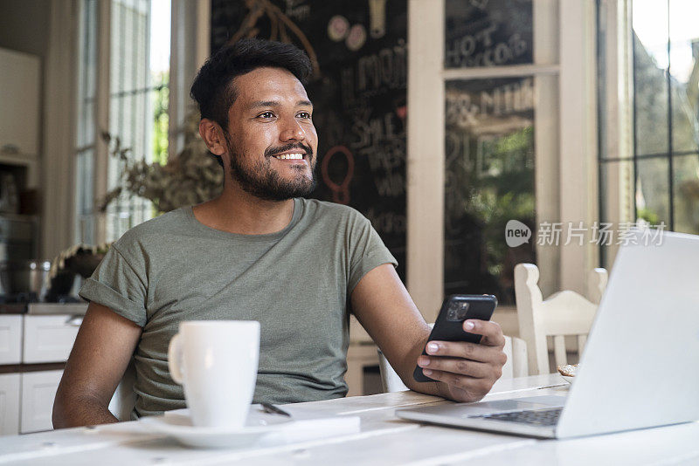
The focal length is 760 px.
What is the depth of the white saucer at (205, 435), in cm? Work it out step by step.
Edge pixels: (145, 428), (293, 420)
True size ~ 12.6 cm
Apparent size = sqrt((293 - 145)**2 + (428 - 420)**2) = 148 px
Distance = focal length * true size / apparent size = 760 * 12.6 / 148 = 64.7 cm
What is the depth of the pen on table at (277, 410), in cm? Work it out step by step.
Edge pixels: (260, 405), (291, 415)
True size ~ 3.4 cm
Apparent size = sqrt((291 - 260)**2 + (415 - 405)**2) = 33 px
Distance = focal length * true size / apparent size = 760 * 3.4 / 33 = 78.3 cm
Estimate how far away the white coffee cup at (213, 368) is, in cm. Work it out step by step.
Edge pixels: (213, 320), (213, 428)
True size ~ 9.0 cm
Apparent size = 428 - 320 = 108 px
Distance = focal length * true size / apparent size = 760 * 9.0 / 108 = 63.3 cm
